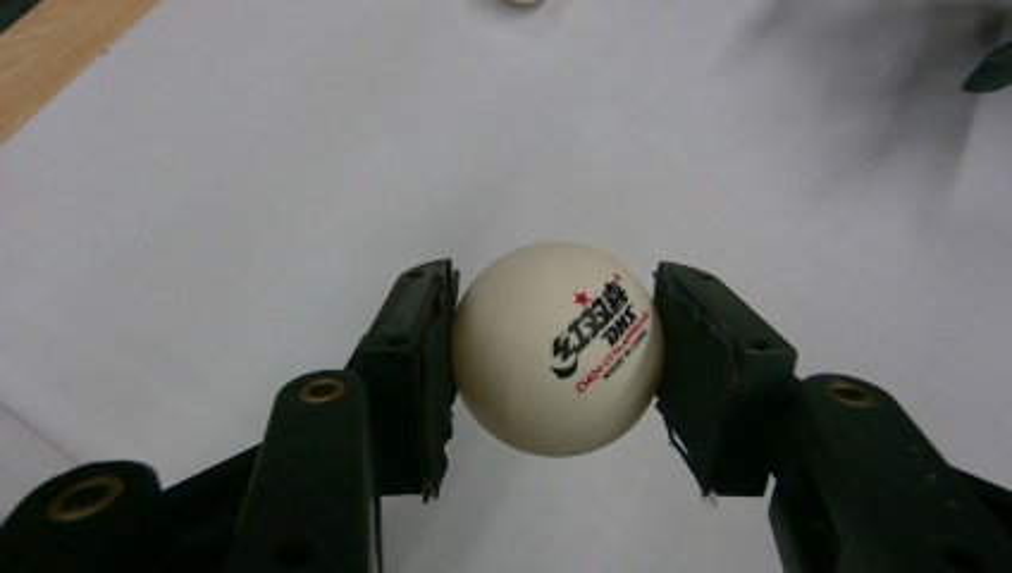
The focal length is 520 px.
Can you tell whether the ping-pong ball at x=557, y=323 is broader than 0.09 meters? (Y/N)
N
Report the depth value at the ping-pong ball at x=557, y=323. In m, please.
0.081 meters
